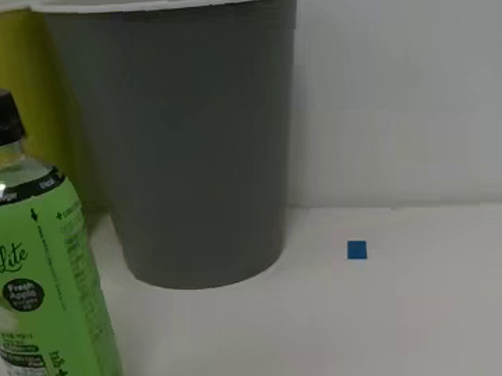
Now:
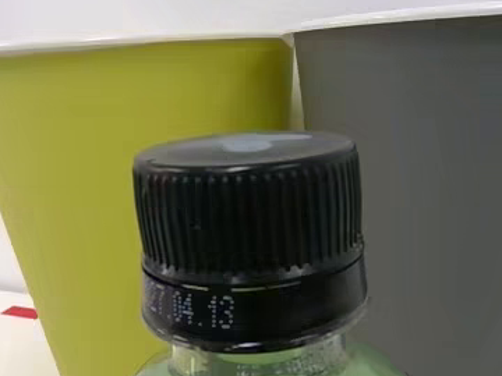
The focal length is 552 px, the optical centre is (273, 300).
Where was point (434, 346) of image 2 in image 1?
[153, 191]
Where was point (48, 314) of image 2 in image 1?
out of view
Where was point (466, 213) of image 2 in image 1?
[147, 112]
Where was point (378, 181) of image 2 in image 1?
[100, 98]
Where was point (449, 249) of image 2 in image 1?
[145, 134]
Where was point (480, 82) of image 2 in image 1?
[134, 43]
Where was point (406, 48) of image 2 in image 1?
[94, 25]
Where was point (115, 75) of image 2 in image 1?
out of view
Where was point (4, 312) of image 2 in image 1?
out of view
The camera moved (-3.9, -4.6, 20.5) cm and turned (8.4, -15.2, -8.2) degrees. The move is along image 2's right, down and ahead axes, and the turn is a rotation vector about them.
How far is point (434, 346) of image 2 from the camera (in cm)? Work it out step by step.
Same point in image 1: (153, 191)
Lens distortion: small
With the camera's turn undone = (153, 191) rotated by (-8.4, 15.2, 8.2) degrees = (312, 270)
Parallax in x = 312 - 434 = -122 px
Pixels from centre = 312 - 273 = 39 px
Depth = (focal length * move right - pixels from centre * move ahead) / parallax = (552 * (-3.9) - 39 * 20.5) / (-122) = (-2152.8 - 799.5) / (-122) = -2952.3 / (-122) = 24.2 cm
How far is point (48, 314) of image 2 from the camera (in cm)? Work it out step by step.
Same point in image 1: out of view, so can't triangulate
Depth ≈ 33.6 cm
